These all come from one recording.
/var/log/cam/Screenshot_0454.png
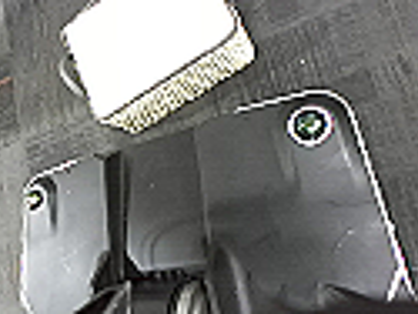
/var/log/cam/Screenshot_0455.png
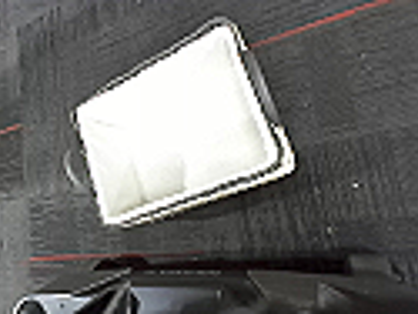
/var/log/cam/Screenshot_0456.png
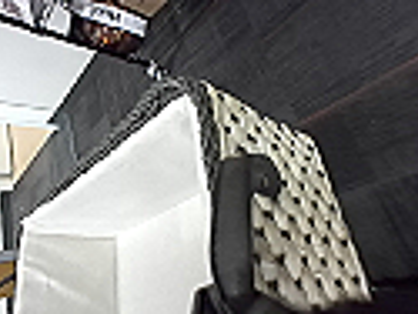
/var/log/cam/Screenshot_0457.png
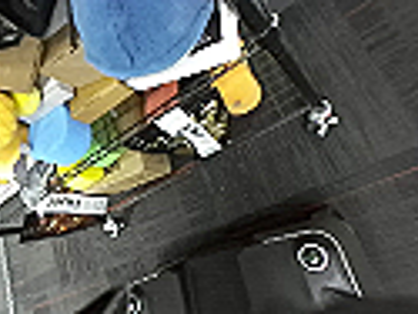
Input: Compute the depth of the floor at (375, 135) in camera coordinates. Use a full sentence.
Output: Seen from the camera, the floor at (375, 135) lies at a depth of 85.7 cm.
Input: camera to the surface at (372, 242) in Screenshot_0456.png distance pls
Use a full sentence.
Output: The camera sees the surface at (372, 242) in Screenshot_0456.png at a depth of 78.6 cm.
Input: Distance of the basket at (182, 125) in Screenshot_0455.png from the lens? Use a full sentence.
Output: Along the camera's viewing axis, the basket at (182, 125) in Screenshot_0455.png is 70.3 cm out.
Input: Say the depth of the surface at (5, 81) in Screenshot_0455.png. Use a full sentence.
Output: The surface at (5, 81) in Screenshot_0455.png lies at roughly 100.2 cm from the camera.
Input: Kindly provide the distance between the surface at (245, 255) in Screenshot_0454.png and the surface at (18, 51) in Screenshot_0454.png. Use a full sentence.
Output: From the surface at (245, 255) in Screenshot_0454.png to the surface at (18, 51) in Screenshot_0454.png it is 110.6 cm.
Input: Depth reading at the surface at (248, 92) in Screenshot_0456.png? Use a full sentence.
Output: The distance between the lens and the surface at (248, 92) in Screenshot_0456.png is 105.8 cm.
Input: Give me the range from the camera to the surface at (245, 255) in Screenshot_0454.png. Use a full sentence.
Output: The surface at (245, 255) in Screenshot_0454.png lies at roughly 42.1 cm from the camera.
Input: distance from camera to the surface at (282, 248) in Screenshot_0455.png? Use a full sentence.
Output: The surface at (282, 248) in Screenshot_0455.png sits 61.5 cm from the camera.
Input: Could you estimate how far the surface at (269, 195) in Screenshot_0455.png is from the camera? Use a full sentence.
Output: In camera coordinates, the surface at (269, 195) in Screenshot_0455.png has a depth of 63.4 cm.
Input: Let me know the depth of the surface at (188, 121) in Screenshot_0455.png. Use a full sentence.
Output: The surface at (188, 121) in Screenshot_0455.png has a depth from the camera of 69.7 cm.
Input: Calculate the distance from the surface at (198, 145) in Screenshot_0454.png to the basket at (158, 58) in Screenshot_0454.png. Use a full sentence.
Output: The surface at (198, 145) in Screenshot_0454.png and the basket at (158, 58) in Screenshot_0454.png are 26.4 cm apart.
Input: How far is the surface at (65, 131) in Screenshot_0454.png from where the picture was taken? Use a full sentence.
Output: Relative to the camera, the surface at (65, 131) in Screenshot_0454.png sits at a depth of 92.2 cm.
